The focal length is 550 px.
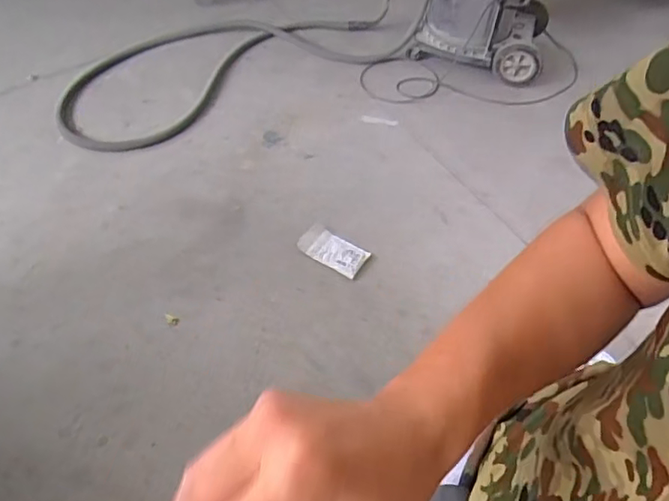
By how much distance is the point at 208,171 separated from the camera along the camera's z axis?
1.854 m

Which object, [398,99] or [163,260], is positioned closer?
[163,260]

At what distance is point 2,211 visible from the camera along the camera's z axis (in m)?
1.745

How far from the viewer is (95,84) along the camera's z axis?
2.056m

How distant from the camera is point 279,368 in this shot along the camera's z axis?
1.442 meters

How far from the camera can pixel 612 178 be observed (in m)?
0.342

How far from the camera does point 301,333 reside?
1511 millimetres

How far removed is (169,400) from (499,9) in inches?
67.40

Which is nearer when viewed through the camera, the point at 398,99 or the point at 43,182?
the point at 43,182

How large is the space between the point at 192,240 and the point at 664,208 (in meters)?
1.506

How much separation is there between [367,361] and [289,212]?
1.857 ft

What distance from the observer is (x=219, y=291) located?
158.3 cm

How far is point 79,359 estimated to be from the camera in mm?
1457

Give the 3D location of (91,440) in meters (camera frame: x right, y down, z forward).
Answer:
(-0.591, 0.462, 1.336)

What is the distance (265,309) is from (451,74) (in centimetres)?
119.1

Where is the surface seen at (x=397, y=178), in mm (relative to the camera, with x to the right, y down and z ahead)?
(212, -245, 1863)

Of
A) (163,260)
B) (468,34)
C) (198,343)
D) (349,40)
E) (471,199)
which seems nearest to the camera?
(198,343)

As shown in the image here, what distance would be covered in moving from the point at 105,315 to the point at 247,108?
0.905 m

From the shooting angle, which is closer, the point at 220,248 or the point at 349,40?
the point at 220,248

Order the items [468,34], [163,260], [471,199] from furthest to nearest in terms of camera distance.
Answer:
[468,34]
[471,199]
[163,260]

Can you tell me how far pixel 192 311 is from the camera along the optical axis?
5.042ft

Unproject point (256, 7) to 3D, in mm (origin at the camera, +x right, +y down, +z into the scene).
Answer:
(-341, -1066, 2415)

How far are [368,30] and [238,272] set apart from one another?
1.280m
